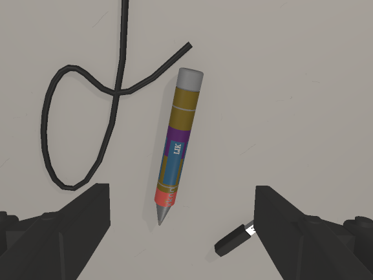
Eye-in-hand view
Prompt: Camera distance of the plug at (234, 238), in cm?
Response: Its depth is about 23.3 cm.

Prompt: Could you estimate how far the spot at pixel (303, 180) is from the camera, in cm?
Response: Maybe 22.4 cm.

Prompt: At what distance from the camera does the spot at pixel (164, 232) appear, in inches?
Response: About 9.7 in.

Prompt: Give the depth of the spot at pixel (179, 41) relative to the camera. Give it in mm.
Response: That's 187 mm.

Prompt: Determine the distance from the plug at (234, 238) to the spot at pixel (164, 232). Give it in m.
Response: They're about 0.068 m apart.

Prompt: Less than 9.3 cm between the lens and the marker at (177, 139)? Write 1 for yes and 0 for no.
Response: 0

